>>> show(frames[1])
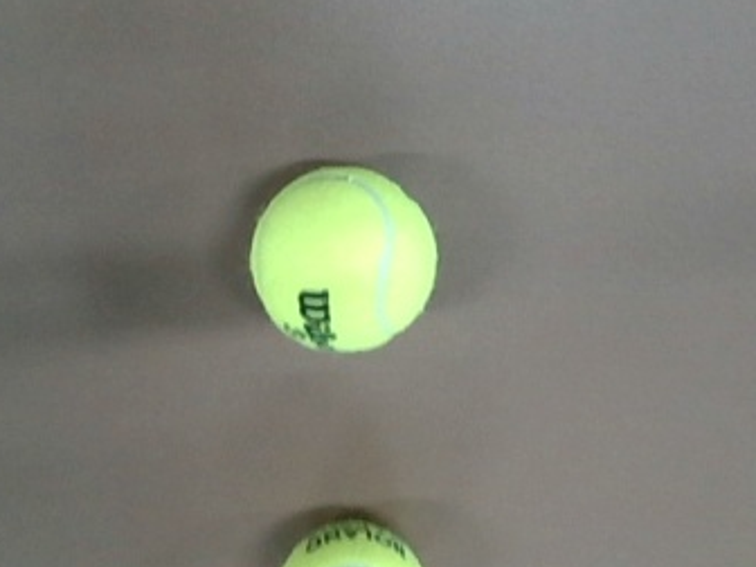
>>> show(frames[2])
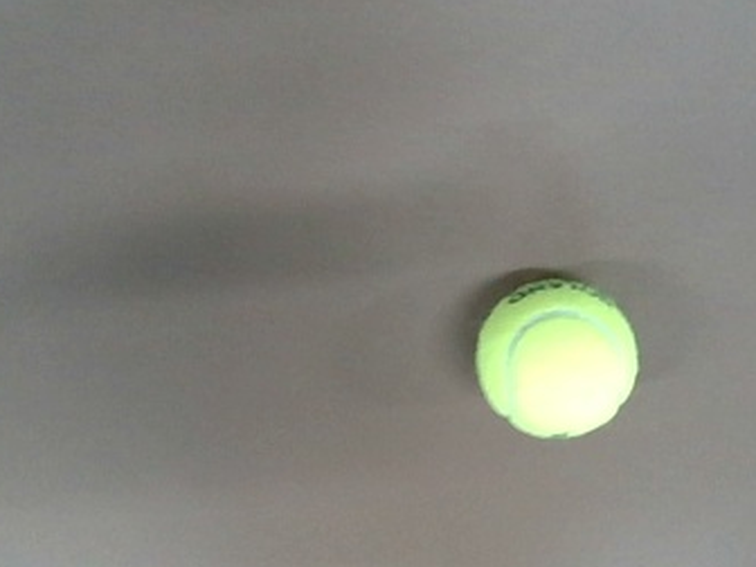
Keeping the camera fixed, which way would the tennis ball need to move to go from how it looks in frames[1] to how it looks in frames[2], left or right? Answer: right
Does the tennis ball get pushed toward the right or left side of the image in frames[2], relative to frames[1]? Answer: right
